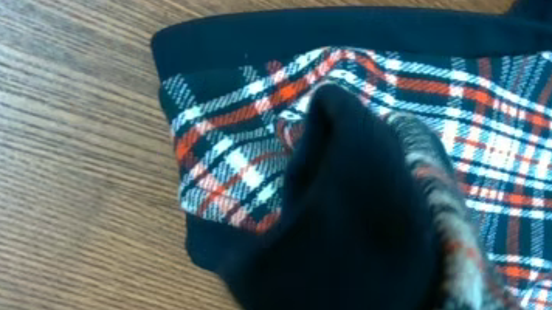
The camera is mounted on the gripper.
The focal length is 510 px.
(1) How far from the camera would you say the spot at pixel 208,118 is? Measure in inches.
Solution: 7.1 inches
(2) How far into the scene is the spot at pixel 62,2, counting from the camera? Measure in inches.
Solution: 7.2 inches
(3) How far away does the spot at pixel 363,81 sit from the point where this was shot? Measure in inches.
Solution: 7.7 inches
(4) From the viewpoint of this shot, is the spot at pixel 13,75 under 4.5 inches away? Write 1 for yes and 0 for no.
Solution: 0
